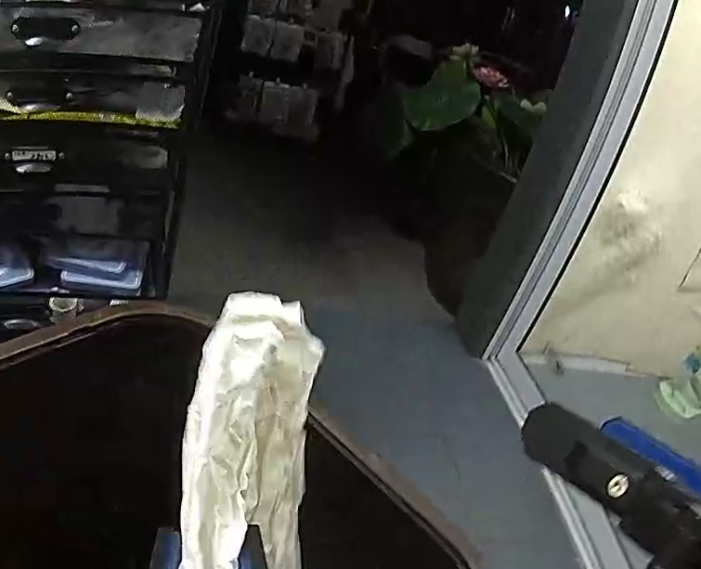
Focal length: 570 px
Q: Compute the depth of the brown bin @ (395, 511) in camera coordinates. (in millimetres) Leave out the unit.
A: 290
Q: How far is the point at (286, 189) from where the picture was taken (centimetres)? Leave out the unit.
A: 236.8
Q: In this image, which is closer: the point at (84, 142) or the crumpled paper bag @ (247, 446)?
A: crumpled paper bag @ (247, 446)
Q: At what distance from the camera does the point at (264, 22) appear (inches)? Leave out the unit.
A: 97.9
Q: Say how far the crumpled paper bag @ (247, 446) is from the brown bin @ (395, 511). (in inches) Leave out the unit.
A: 7.8
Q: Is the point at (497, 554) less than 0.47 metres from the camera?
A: Nope
